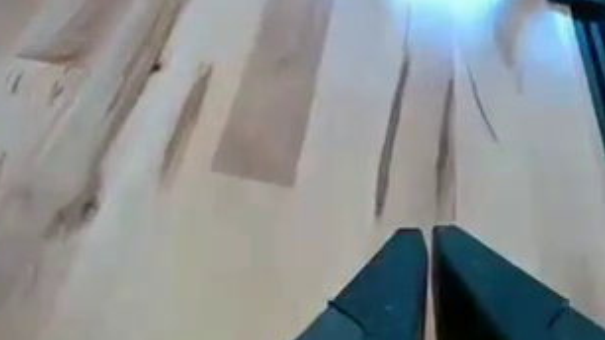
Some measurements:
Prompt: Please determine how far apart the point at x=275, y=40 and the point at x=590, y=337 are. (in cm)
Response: I get 37 centimetres.

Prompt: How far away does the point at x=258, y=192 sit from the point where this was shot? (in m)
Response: Somewhere near 0.33 metres.

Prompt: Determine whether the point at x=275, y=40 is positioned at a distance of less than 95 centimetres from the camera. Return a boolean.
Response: true

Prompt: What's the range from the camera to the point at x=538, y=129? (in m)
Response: I'd say 0.39 metres.

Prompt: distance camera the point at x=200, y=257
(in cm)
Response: 31 centimetres.

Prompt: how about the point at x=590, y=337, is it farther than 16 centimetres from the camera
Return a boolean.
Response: false

